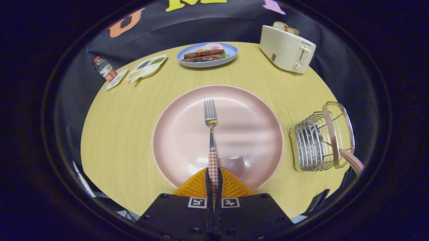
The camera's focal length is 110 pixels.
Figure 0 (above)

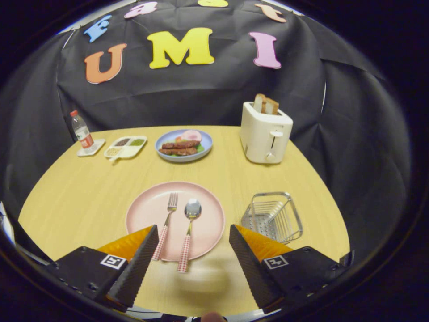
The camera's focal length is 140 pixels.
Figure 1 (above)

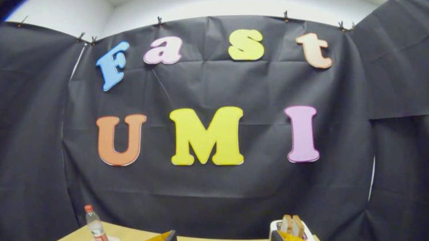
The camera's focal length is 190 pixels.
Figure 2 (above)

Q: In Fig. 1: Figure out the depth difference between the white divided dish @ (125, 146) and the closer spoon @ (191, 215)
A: ~0.203m.
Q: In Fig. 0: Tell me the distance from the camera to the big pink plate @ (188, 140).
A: ~0.168m.
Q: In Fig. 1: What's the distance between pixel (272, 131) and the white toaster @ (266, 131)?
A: ~0.018m.
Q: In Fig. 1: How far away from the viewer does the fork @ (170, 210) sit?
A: ~0.279m.
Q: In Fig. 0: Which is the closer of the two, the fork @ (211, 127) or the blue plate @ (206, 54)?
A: The fork.
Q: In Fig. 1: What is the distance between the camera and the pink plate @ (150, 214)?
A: ~0.263m.
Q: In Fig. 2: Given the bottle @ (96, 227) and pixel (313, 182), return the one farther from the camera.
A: Pixel (313, 182).
